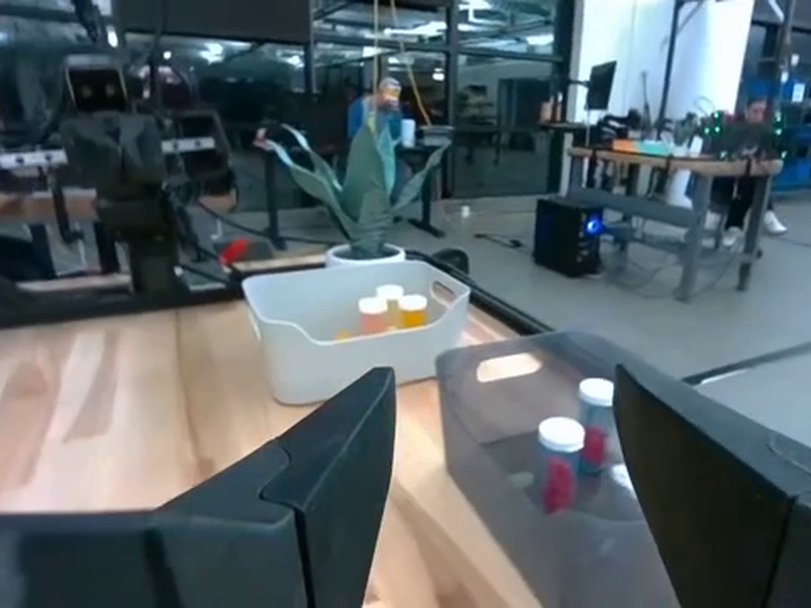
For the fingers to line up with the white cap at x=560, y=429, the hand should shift 2 in right.
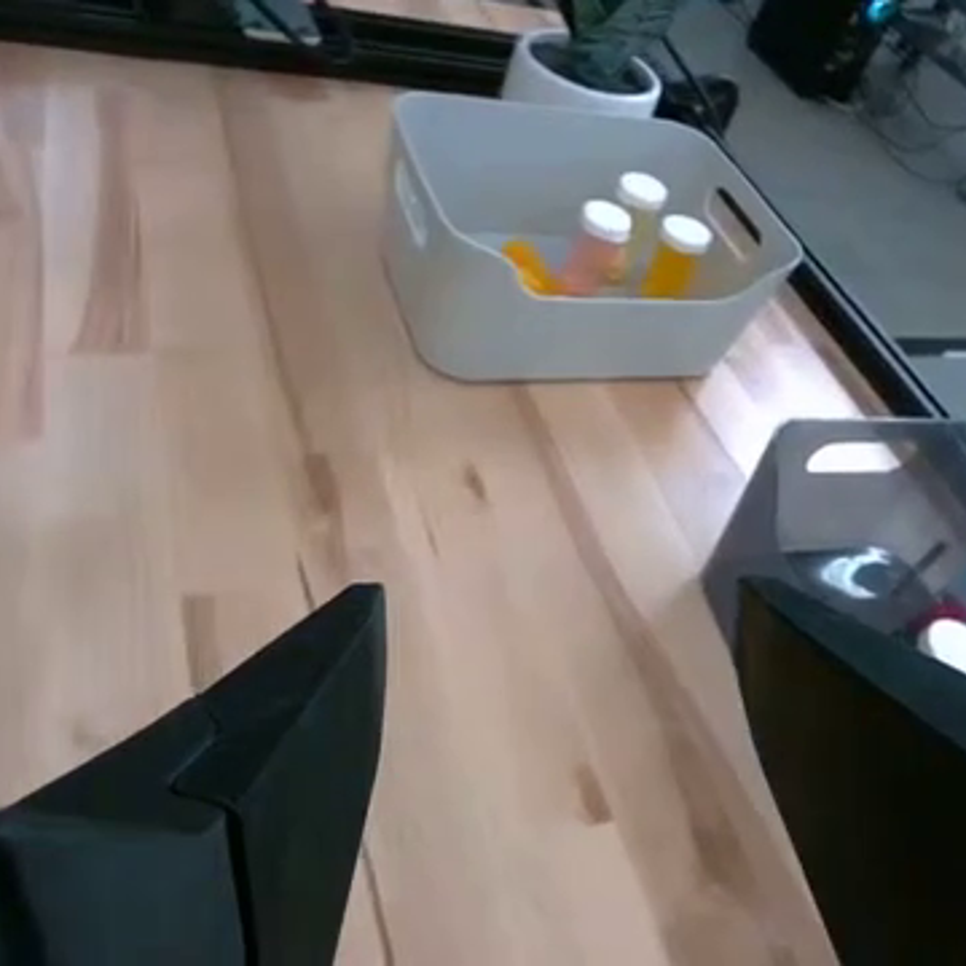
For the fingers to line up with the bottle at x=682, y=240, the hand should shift 3 in right.
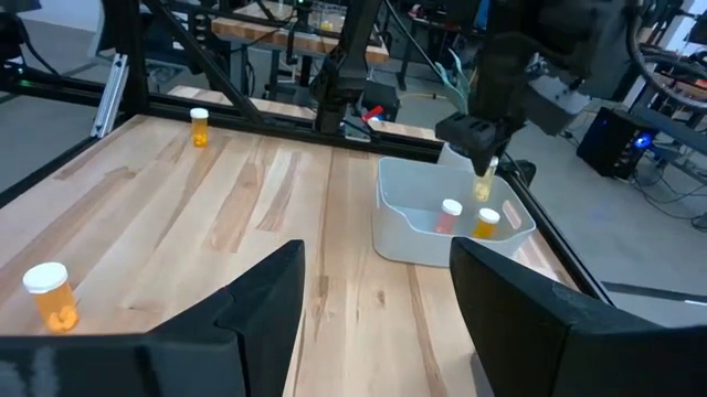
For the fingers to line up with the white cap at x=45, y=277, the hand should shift 10 in left.
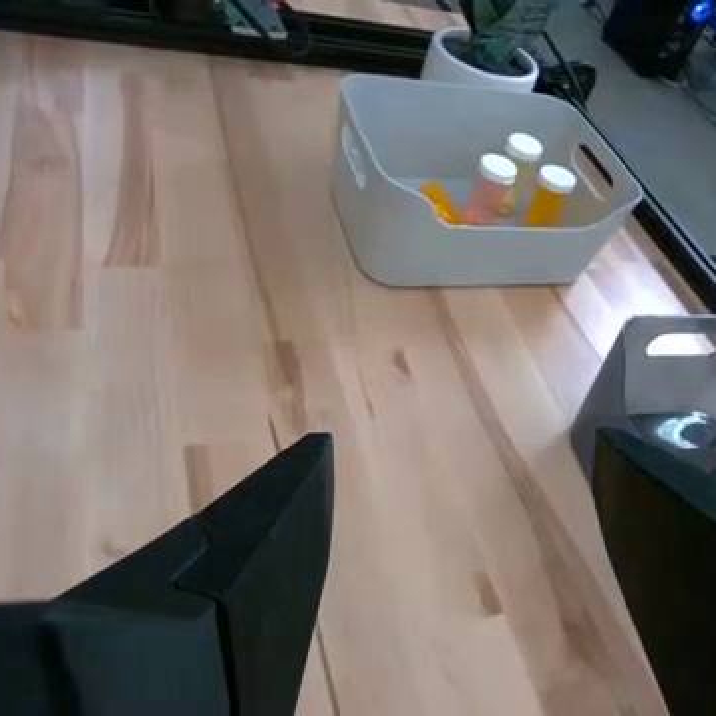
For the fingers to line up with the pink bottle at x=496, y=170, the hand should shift 2 in right.
